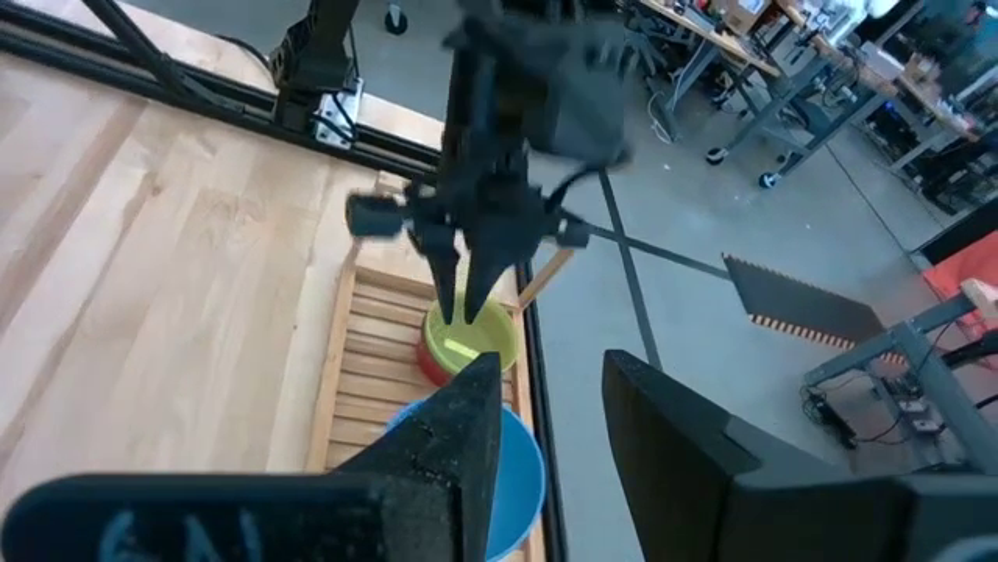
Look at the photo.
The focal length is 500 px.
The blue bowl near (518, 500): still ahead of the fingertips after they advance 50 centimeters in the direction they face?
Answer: no
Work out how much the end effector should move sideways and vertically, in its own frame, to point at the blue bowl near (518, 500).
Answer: 0.4 centimeters to the right / 27.4 centimeters down
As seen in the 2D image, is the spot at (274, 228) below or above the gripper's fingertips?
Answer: above
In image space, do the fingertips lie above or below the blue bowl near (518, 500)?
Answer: above
